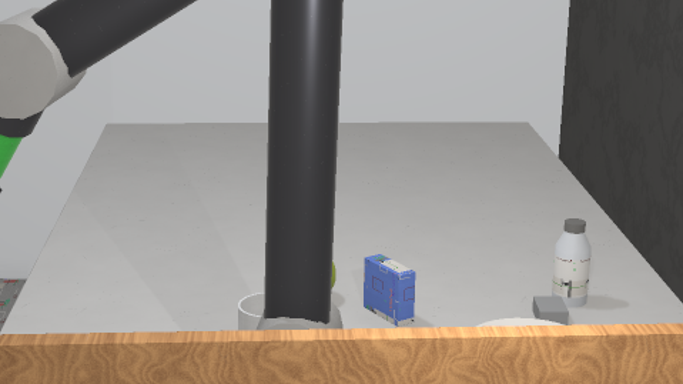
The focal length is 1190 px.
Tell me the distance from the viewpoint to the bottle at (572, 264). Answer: About 5.5 feet.
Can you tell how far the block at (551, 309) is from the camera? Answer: Its depth is about 5.3 feet.
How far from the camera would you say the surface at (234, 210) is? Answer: Close to 6.9 feet.
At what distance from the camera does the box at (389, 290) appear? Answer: It's about 5.3 feet away.
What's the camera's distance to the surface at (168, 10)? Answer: About 3.8 feet.
